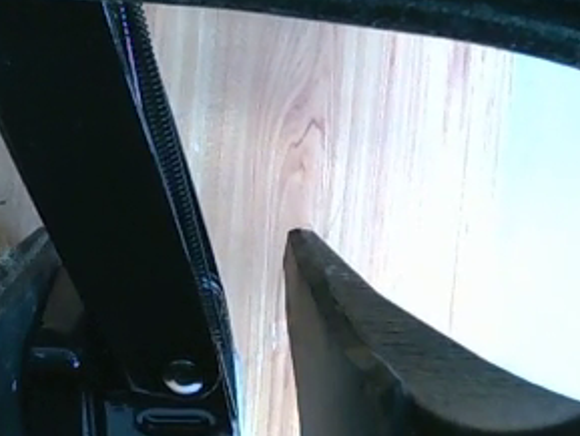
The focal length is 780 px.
Input: Of the stapler seen at (115, 211) and the spot at (227, 57), which is a longer way from the camera?
a: the stapler seen at (115, 211) b: the spot at (227, 57)
Output: b
Input: Depth estimate for the spot at (412, 260), please.
a: 39 centimeters b: 156 centimeters c: 19 centimeters d: 78 centimeters
Output: a
Input: I'd like the distance from the camera to the spot at (245, 53).
a: 11 centimeters b: 15 centimeters c: 22 centimeters
Output: c
Input: Please estimate how far the spot at (105, 29) lies from the stapler seen at (115, 211).
a: 3 centimeters b: 5 centimeters
Output: a
